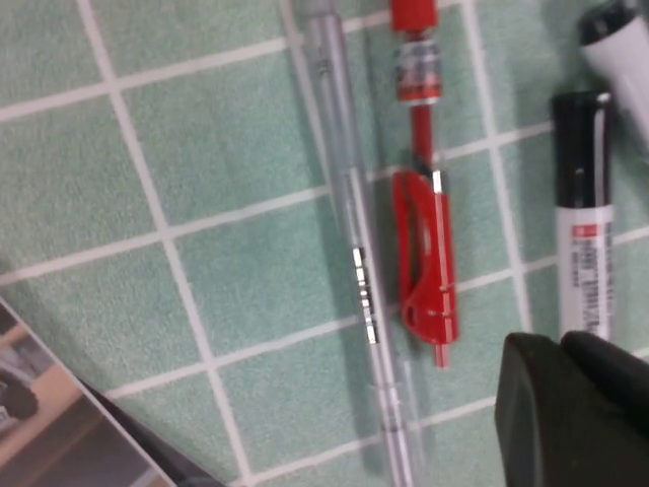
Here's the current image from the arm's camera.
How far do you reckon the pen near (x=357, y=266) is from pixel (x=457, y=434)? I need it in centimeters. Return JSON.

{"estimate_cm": 6.3}

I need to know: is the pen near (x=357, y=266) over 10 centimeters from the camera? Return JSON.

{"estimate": true}

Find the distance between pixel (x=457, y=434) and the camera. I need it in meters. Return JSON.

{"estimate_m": 0.187}

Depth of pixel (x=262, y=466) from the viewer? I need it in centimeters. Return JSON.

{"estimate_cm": 18.0}

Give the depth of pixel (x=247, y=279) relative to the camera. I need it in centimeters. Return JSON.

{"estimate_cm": 16.7}

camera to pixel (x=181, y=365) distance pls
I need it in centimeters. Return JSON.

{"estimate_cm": 17.0}

